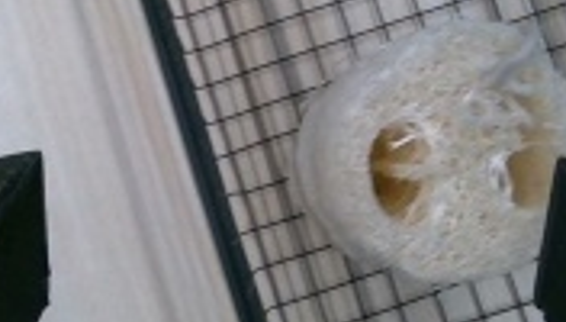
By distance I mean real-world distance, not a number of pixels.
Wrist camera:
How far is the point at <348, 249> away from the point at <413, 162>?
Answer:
3.1 cm.
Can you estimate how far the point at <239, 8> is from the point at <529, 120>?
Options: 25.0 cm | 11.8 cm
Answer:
11.8 cm
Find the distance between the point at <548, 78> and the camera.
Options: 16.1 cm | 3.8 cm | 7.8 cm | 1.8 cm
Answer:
16.1 cm
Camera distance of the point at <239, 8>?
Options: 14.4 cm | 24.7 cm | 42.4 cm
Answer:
24.7 cm
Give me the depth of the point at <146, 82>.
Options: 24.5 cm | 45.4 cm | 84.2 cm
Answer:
24.5 cm
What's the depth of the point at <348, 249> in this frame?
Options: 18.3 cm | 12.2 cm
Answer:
18.3 cm
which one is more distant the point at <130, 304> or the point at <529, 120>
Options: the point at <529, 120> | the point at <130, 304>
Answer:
the point at <130, 304>
